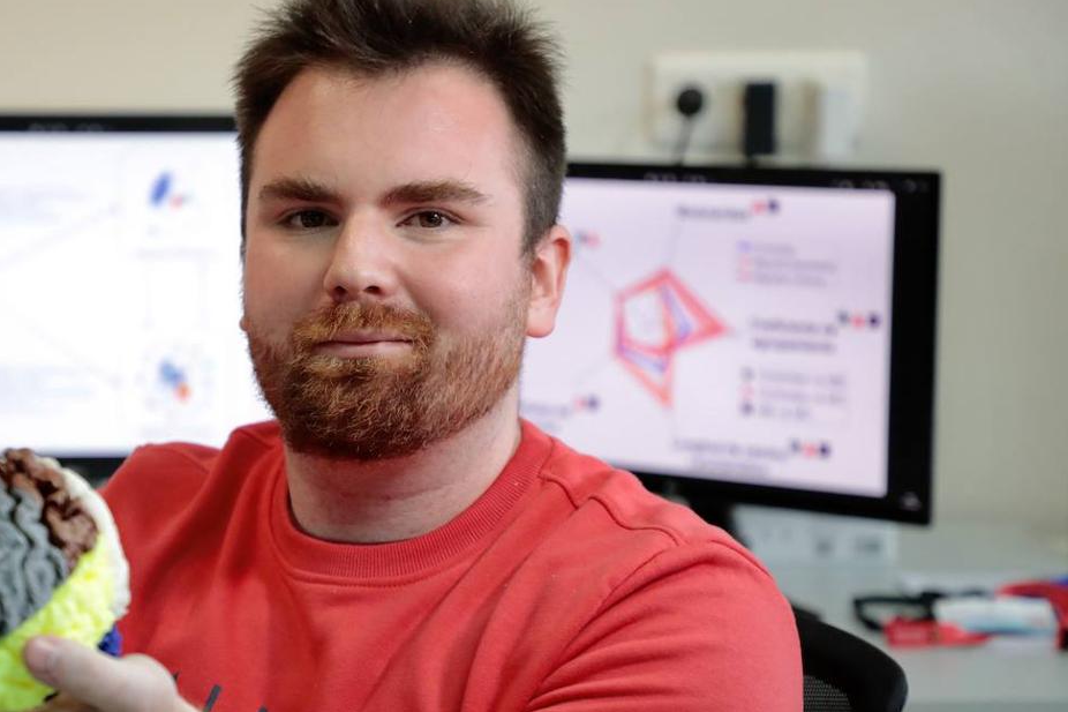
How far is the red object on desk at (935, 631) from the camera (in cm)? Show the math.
Opposite edges: (883, 635), (988, 635)
Physical size ≈ 10.9 cm
Size in pixels = 988 − 883 = 105 px
Focal length ≈ 1520 px
Distance = focal length × physical size / size in pixels = 1520 × 10.9 / 105 = 157.8 cm
